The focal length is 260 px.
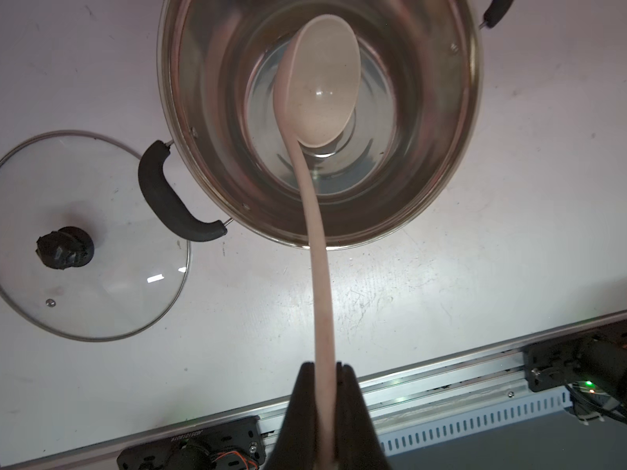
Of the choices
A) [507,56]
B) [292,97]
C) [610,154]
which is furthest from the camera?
[610,154]

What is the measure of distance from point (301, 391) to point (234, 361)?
349 millimetres

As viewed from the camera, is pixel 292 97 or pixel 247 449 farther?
pixel 247 449

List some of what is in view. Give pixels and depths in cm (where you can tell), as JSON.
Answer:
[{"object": "pot", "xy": [440, 142], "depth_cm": 25.7}, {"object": "spoon", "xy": [319, 252], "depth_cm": 11.3}, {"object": "glass lid", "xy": [114, 252]}]

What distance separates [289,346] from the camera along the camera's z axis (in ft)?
1.263

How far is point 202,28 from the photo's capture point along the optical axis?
0.759ft

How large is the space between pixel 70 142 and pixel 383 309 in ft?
1.451

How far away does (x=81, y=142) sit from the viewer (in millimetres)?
329

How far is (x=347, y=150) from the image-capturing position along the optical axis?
0.343 meters

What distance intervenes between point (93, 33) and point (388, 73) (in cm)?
34.3

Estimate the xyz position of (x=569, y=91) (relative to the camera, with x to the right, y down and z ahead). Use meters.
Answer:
(0.344, -0.179, 0.328)

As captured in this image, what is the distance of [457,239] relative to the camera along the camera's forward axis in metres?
0.361

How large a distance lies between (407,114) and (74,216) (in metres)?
0.429

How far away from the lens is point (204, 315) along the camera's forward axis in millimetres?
374

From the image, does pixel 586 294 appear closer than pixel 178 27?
No

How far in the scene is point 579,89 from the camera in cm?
32.8

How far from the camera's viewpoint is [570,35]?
31.6 cm

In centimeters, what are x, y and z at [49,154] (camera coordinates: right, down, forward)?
(-31.2, -8.9, 33.1)
